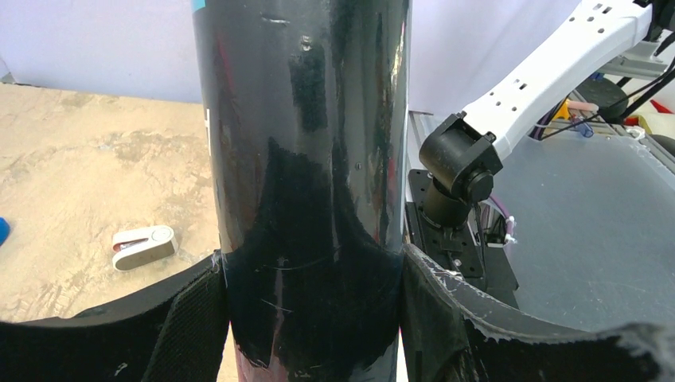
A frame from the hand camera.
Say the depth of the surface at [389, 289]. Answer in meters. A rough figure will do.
roughly 0.11 m
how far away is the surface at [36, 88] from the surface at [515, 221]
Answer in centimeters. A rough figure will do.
roughly 85 cm
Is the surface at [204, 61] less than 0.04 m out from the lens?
no
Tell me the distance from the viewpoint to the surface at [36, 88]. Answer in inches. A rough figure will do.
roughly 24 in
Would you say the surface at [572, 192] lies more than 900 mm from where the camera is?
no
